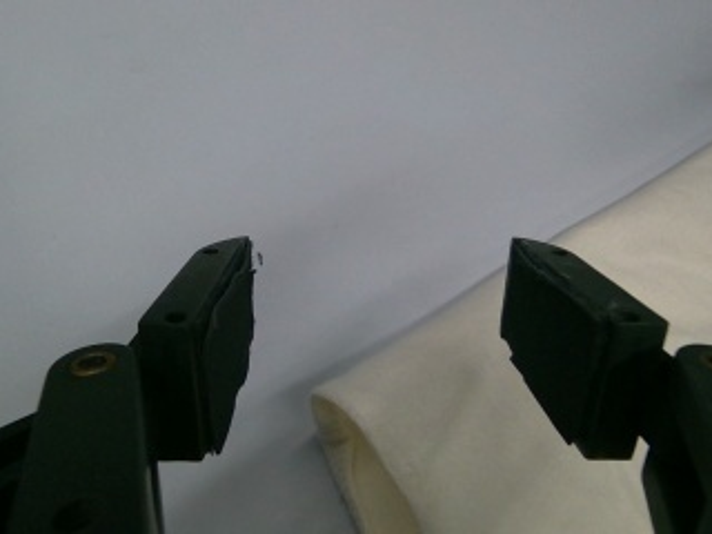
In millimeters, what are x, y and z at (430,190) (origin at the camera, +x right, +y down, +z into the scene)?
(26, -27, 168)

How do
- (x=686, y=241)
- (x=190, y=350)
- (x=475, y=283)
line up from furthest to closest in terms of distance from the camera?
(x=686, y=241) > (x=475, y=283) > (x=190, y=350)

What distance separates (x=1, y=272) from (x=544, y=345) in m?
0.140

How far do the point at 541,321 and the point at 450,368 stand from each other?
0.183ft

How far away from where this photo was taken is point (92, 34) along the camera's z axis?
178 millimetres

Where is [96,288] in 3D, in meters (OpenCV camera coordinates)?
(-0.073, 0.006, 0.134)

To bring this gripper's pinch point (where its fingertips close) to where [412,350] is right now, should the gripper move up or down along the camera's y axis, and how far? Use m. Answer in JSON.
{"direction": "down", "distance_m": 0.022}

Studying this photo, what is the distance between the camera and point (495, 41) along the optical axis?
21.2 cm

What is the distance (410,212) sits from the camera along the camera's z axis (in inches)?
6.38

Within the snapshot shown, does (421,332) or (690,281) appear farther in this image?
(690,281)

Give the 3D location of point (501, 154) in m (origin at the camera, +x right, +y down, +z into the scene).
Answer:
(0.054, -0.042, 0.180)

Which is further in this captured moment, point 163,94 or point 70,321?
point 163,94

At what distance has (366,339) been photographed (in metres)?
0.139

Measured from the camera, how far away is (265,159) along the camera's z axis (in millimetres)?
163

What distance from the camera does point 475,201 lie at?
0.168 m

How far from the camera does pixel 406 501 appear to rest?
0.395ft

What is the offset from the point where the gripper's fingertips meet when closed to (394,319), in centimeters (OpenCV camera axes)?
(0.4, 1.3, 3.1)

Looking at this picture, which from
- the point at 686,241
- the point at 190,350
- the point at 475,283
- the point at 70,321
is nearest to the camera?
the point at 190,350

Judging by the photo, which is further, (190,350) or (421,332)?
(421,332)

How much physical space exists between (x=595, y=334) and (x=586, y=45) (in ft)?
0.644

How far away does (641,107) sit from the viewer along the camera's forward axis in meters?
0.206

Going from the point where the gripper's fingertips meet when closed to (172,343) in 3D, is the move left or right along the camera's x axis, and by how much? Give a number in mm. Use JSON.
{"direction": "left", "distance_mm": 35}

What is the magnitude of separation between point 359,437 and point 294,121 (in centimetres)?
11.0

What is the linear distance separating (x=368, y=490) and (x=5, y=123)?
0.160m

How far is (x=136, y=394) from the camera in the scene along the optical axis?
0.207 feet

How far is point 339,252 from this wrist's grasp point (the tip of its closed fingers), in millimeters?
42

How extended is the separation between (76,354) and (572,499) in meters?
0.123
